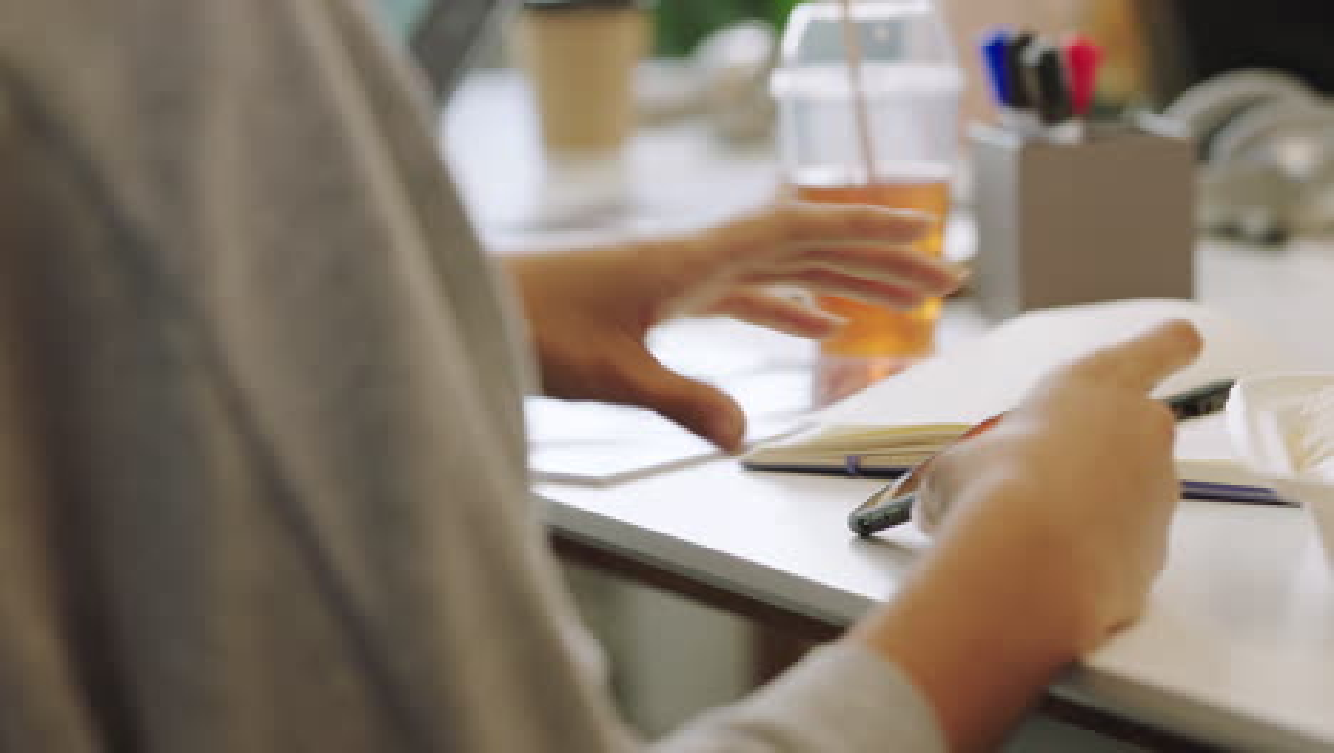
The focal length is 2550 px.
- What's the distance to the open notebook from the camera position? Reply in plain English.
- The distance from the camera to the open notebook is 1.060 metres.
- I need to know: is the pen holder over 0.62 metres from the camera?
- Yes
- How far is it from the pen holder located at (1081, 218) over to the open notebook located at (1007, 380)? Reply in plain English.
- The estimated distance from the open notebook located at (1007, 380) to the pen holder located at (1081, 218) is 0.208 metres.
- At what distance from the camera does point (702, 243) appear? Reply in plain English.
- Along the camera's viewing axis, point (702, 243) is 1.106 metres out.
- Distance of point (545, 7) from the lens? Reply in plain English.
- Looking through the camera, point (545, 7) is about 1.804 metres away.
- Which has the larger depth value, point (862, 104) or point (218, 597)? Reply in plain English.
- Between point (862, 104) and point (218, 597), the greater distance from the camera belongs to point (862, 104).
